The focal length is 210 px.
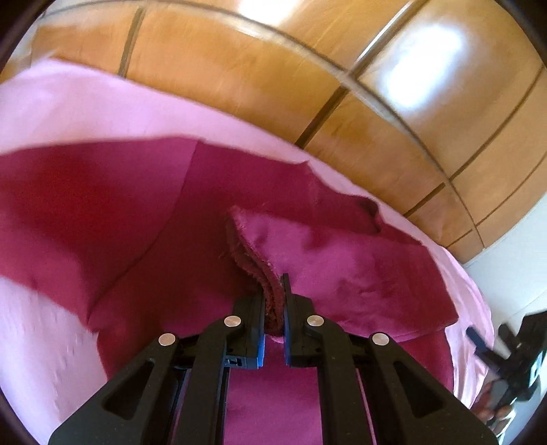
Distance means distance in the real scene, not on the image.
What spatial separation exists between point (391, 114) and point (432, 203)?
35.3 centimetres

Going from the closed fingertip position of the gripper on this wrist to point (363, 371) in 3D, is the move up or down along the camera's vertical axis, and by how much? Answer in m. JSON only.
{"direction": "down", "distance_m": 0.021}

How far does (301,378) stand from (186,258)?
0.118 metres

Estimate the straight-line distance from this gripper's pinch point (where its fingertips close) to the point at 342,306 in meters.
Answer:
0.072

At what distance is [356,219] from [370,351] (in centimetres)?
21.9

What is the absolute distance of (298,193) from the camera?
0.741ft

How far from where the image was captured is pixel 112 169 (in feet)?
0.436

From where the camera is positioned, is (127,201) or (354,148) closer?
(127,201)

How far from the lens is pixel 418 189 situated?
48.3cm

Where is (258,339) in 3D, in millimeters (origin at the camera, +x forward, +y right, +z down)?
(75, -6, 43)

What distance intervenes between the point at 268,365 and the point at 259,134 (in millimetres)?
312

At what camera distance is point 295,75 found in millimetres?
292

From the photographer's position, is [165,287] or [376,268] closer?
[165,287]

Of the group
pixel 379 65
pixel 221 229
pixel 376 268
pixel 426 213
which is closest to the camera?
pixel 221 229

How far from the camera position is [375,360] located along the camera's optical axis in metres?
0.059

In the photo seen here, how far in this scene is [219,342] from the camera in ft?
0.220

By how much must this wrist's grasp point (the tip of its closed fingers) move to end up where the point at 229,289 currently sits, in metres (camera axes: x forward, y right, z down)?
(0.001, -0.028, 0.003)

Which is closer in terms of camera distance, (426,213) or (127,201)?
(127,201)

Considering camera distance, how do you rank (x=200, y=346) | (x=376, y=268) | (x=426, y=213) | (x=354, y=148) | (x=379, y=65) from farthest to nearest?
(x=426, y=213), (x=354, y=148), (x=379, y=65), (x=376, y=268), (x=200, y=346)

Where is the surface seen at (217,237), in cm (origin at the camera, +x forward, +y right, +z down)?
(15.2, -4.1, 0.5)

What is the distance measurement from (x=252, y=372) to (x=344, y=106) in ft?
1.380

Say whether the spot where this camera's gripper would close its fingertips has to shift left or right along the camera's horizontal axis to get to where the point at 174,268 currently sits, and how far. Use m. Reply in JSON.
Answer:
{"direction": "left", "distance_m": 0.064}

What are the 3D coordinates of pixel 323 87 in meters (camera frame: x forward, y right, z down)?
(0.307, 0.090, -0.257)

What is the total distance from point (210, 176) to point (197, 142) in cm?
4.9

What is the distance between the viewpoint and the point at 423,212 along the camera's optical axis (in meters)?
0.549

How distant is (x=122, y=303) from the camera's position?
0.314ft

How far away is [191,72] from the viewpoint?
10.89 inches
